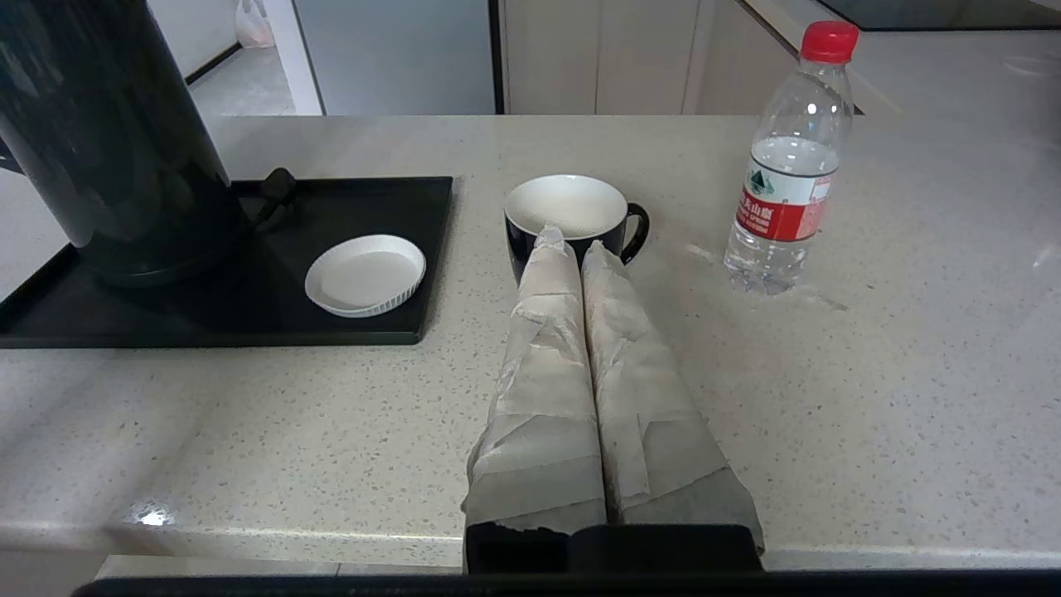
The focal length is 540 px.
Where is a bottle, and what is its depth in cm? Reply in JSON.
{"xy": [787, 167], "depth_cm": 38.5}
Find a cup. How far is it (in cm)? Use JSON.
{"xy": [573, 211], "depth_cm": 43.9}
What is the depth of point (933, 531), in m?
0.307
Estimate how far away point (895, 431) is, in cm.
35.5
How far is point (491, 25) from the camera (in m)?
1.658
